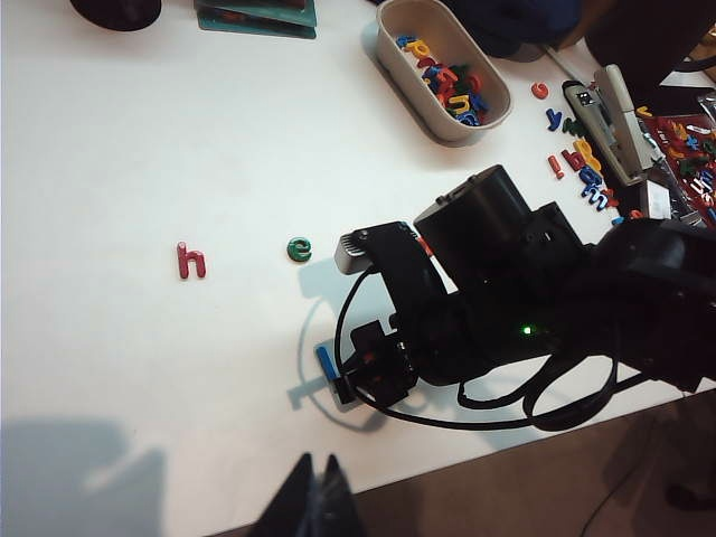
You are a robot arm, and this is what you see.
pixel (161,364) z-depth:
399 millimeters
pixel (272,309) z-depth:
448 millimeters
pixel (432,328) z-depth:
341 millimeters
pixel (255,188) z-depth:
488 millimeters
